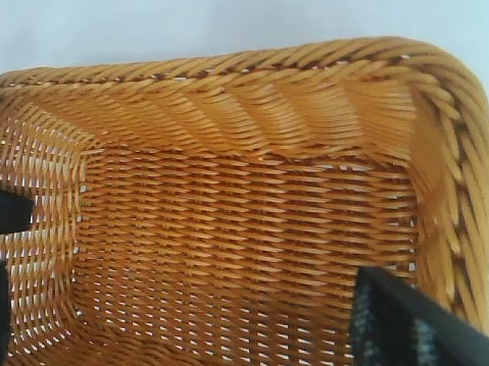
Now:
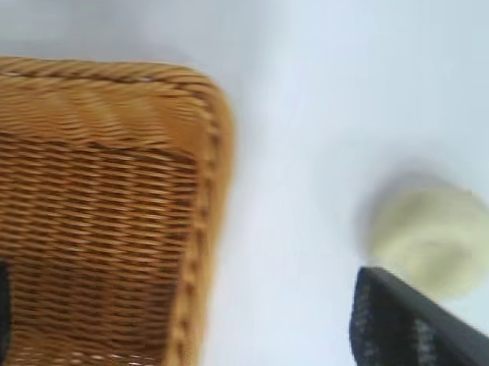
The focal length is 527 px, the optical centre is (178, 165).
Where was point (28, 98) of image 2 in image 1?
[197, 105]
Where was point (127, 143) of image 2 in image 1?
[312, 151]
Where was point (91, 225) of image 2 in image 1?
[281, 251]
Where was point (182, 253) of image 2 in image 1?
hidden
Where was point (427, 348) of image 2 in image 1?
on the gripper
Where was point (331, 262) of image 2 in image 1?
out of view
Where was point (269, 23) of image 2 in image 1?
out of view
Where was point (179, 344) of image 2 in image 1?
out of view
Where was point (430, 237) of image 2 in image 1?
out of view
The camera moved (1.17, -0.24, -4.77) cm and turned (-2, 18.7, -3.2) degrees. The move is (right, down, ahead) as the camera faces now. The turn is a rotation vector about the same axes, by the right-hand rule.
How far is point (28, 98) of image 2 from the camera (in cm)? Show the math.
Same point in image 1: (197, 105)
Lens distortion: small
Corrected for the turn = (197, 105) rotated by (2, -18.7, 3.2) degrees = (24, 79)
Shift in y = 79 - 98 = -19 px
Pixels from centre = 79 - 165 = -86 px
Depth = (focal length * move down - pixels from centre * move ahead) / shift = (527 * (-0.24) - (-86) * (-4.77)) / (-19) = (-126.48 - 410.22) / (-19) = -536.7 / (-19) = 28.2 cm
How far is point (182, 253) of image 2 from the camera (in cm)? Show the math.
Same point in image 1: hidden, so can't triangulate
Depth ≈ 30.3 cm
